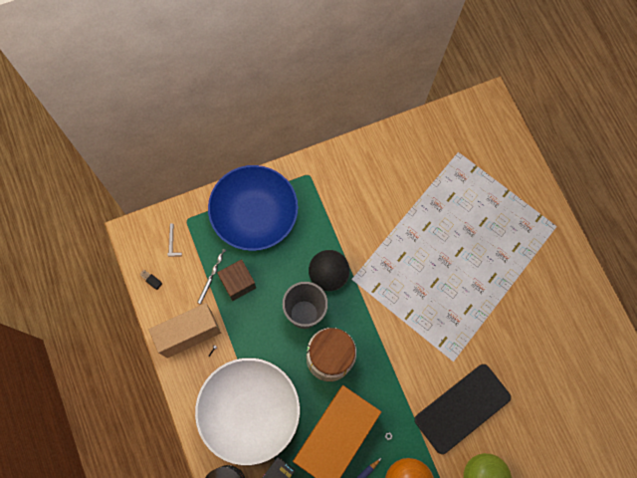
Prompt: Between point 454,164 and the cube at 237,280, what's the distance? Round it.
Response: 0.4 metres.

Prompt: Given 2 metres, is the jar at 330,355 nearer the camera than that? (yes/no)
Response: Yes.

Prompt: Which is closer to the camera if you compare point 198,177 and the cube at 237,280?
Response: The cube at 237,280.

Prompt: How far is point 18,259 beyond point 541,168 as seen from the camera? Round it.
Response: 0.6 metres.

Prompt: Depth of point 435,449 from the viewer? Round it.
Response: 1.1 metres.

